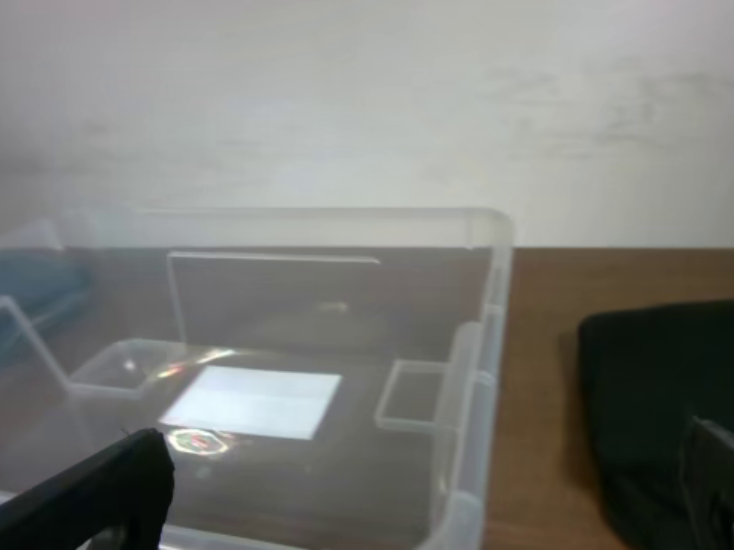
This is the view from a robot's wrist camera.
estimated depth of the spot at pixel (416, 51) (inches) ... 21.4
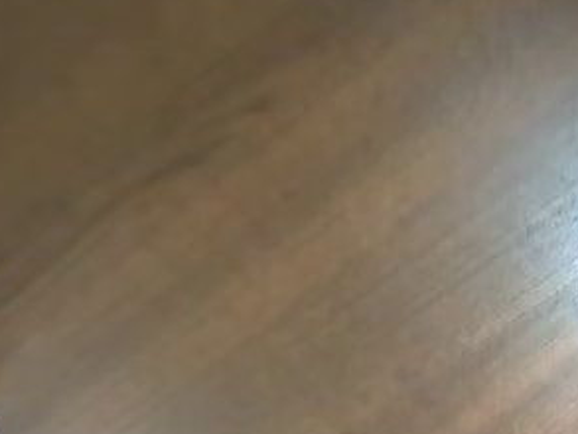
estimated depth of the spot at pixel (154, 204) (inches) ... 14.6
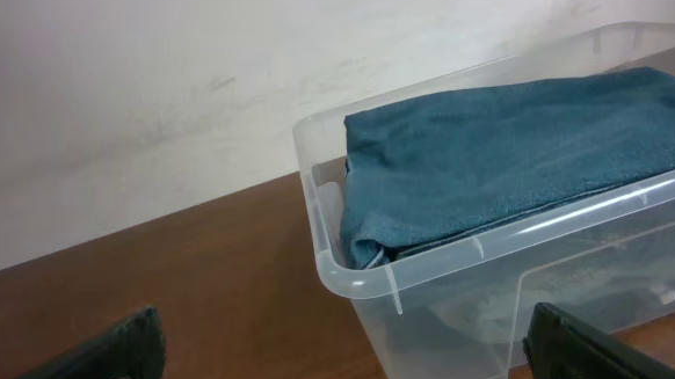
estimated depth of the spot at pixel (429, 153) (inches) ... 13.1
